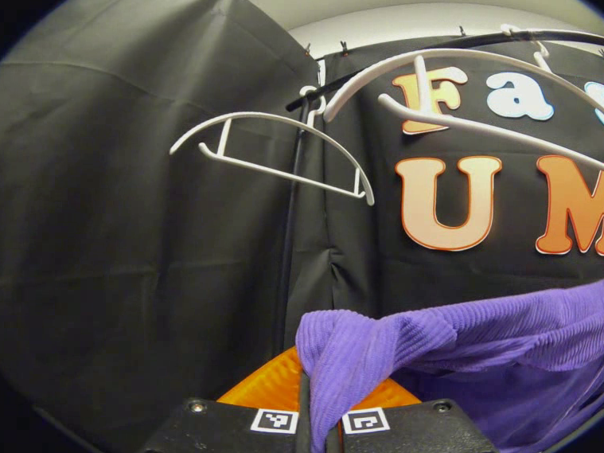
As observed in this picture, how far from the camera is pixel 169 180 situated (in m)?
0.45

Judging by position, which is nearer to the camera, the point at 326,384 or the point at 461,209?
the point at 326,384

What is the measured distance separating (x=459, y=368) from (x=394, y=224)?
74.3 centimetres

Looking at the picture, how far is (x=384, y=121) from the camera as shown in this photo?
2.685ft

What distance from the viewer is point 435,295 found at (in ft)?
2.34

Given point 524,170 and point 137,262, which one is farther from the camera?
point 524,170

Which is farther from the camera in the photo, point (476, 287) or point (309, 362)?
point (476, 287)

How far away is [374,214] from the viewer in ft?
2.88

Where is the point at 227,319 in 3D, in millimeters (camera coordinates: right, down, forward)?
(-191, 264, 581)

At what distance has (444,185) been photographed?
0.69 m

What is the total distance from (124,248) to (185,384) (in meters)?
0.38

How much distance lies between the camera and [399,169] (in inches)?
31.15

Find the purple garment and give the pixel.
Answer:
(514,339)

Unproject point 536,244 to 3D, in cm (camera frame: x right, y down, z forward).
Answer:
(68.6, 6.6, 50.8)

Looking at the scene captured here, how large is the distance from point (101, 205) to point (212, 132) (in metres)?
0.32

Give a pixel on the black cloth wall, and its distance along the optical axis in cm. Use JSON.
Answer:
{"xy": [131, 251], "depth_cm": 38.5}

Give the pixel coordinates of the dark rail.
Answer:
(528, 37)

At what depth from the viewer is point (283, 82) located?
2.519 ft

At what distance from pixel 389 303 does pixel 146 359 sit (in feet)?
2.49

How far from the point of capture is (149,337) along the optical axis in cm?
39.5
